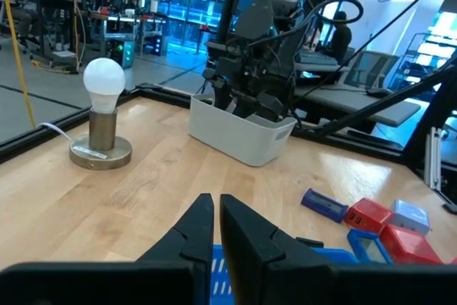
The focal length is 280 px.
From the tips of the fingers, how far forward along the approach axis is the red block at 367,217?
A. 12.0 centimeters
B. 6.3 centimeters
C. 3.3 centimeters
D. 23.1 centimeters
D
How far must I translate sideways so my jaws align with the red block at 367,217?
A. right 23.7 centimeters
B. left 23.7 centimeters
A
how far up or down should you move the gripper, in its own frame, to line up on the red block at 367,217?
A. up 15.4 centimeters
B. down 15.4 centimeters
B
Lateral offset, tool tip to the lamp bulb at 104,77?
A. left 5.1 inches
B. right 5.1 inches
A
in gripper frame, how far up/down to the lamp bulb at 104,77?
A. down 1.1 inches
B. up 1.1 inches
B
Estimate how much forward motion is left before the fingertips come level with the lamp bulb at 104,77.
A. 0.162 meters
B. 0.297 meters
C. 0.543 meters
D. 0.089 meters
B
